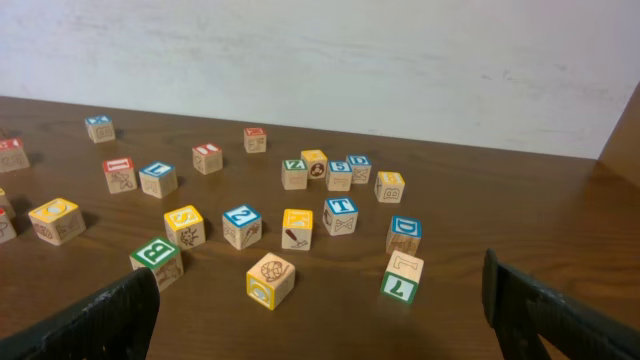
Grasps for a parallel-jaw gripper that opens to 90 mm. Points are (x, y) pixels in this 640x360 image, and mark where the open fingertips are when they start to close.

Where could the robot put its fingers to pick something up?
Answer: [[272, 234], [319, 238]]

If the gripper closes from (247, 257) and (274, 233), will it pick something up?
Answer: No

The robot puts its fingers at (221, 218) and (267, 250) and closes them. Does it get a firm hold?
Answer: Yes

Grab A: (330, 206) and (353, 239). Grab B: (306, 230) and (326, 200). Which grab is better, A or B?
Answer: A

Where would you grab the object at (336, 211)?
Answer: [[316, 224], [360, 219]]

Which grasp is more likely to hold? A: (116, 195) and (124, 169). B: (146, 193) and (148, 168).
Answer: A

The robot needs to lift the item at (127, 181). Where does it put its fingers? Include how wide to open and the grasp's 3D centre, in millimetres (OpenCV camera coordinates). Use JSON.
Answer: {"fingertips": [[102, 183], [139, 175]], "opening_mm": 42, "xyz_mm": [-243, 1, 400]}

